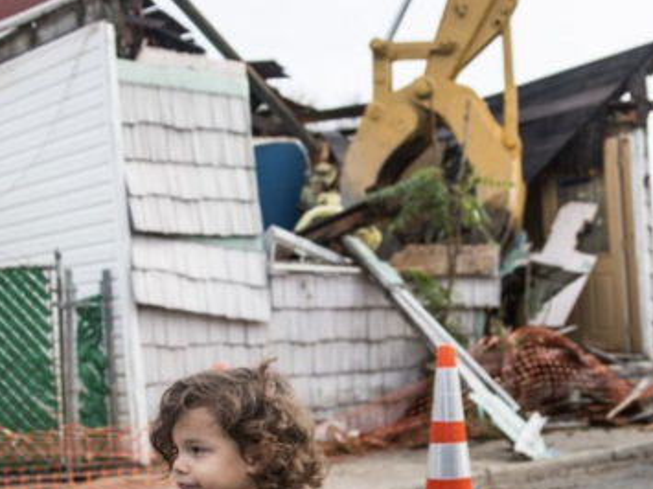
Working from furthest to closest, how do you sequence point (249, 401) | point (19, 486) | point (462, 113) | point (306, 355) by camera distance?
point (462, 113)
point (306, 355)
point (19, 486)
point (249, 401)

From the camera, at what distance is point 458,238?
11426mm

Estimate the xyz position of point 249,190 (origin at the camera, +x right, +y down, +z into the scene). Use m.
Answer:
(-0.68, -0.48, 10.00)

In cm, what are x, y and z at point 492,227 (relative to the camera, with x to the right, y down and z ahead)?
(189, -20, 1229)

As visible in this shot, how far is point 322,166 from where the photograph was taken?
1285 cm

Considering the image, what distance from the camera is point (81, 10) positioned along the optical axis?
9.84 metres

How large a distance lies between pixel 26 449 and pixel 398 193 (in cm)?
440

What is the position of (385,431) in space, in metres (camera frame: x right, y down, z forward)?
(0.55, 1.75, 10.08)

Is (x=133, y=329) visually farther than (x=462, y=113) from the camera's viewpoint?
No

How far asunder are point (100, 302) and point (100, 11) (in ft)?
8.03

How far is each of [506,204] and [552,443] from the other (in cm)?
345

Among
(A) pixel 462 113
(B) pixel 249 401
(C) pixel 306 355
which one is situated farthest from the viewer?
(A) pixel 462 113

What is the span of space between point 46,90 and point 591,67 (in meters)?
8.26

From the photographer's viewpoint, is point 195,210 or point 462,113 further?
point 462,113

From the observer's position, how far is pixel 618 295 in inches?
560

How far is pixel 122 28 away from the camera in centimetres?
971

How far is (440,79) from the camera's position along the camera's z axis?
39.9ft

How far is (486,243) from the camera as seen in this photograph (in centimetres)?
1189

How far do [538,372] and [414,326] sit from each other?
57.2 inches

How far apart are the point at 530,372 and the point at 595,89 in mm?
5497

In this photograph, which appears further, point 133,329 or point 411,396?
point 411,396

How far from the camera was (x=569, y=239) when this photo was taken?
14.7 m

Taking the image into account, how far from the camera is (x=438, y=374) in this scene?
4.60 metres
